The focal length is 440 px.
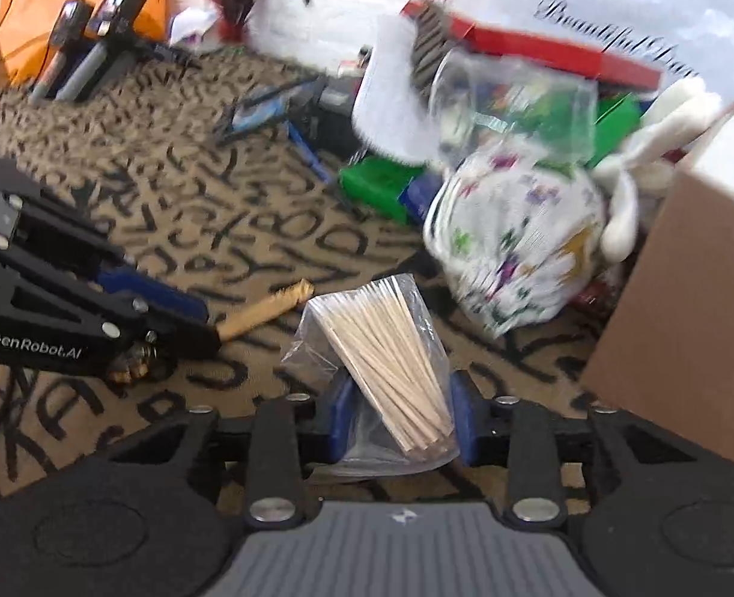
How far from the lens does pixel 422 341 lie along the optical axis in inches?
5.59

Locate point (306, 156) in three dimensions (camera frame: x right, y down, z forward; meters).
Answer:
(-0.052, -0.117, 0.360)

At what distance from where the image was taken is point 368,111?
246mm

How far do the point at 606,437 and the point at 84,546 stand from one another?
84 mm

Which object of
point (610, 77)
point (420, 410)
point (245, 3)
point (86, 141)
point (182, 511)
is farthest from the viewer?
point (245, 3)

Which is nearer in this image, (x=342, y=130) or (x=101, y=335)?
(x=101, y=335)

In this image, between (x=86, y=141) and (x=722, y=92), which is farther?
(x=86, y=141)

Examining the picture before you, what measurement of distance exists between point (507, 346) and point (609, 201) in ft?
0.317

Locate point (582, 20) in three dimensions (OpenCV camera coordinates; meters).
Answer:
(0.203, -0.266, 0.335)

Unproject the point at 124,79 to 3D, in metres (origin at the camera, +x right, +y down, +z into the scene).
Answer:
(-0.362, -0.309, 0.529)

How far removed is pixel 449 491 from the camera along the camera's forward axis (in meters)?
0.157

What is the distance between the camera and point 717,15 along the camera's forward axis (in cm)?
23.7

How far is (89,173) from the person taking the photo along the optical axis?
334 mm

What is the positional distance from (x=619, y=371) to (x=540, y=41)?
0.205m

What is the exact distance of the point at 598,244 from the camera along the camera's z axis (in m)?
0.192

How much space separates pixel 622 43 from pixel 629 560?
439 millimetres

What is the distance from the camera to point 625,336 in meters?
0.164

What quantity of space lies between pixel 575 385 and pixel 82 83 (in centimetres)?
67.1

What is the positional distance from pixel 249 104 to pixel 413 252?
261 mm

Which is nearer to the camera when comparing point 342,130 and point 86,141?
point 342,130

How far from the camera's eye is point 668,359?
0.150 m

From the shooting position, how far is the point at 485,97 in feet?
0.757

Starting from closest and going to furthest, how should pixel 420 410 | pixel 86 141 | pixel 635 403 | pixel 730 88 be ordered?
pixel 420 410 < pixel 635 403 < pixel 730 88 < pixel 86 141
